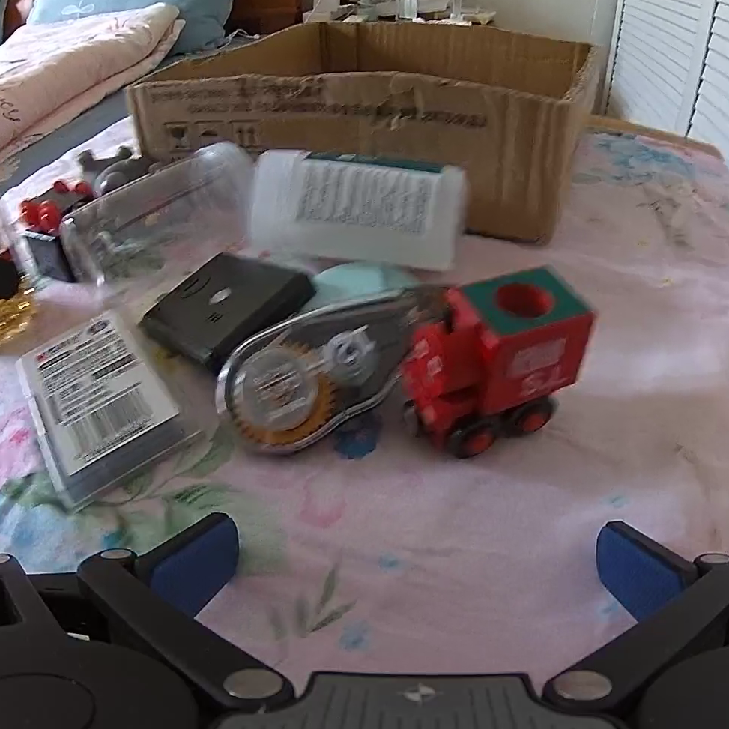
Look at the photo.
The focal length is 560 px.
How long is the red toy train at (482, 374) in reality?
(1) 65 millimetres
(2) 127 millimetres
1
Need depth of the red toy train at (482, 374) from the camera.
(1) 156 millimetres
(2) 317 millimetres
1
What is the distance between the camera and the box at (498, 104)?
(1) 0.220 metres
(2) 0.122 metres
1
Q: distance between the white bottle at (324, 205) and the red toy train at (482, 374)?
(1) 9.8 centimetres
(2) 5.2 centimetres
1
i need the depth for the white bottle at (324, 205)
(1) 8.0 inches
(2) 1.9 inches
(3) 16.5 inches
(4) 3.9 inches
1
